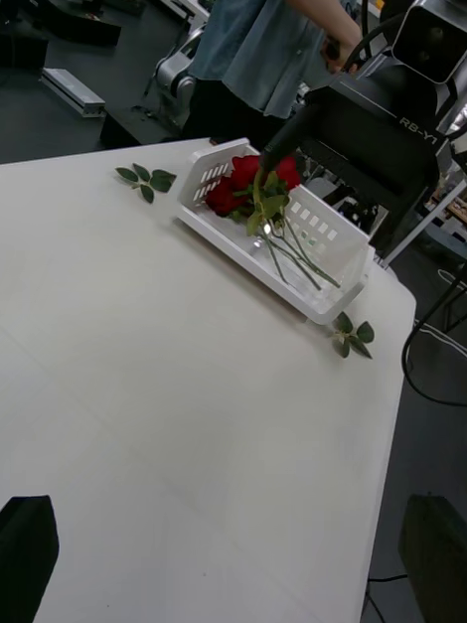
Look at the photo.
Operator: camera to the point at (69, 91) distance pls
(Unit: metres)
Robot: 2.368 m
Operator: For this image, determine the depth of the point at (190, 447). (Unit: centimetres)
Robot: 42.7 cm
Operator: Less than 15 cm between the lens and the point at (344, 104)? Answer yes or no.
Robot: no
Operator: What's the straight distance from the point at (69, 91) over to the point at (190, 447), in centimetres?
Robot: 263.5 cm
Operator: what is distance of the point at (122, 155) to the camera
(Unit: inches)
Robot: 30.8 in
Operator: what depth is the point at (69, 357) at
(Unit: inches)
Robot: 16.8 in
